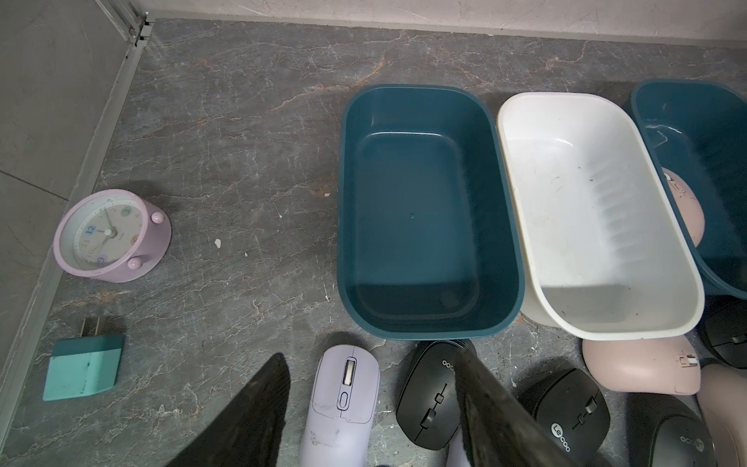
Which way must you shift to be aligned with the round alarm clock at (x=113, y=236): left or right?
Left.
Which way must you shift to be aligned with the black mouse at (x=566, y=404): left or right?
Right.
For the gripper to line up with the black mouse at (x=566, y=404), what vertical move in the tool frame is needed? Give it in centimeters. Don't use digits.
Fifteen centimetres down.
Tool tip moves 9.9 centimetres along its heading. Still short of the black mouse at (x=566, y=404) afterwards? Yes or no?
No.
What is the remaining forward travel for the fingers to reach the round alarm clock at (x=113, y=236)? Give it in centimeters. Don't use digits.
Sixteen centimetres.
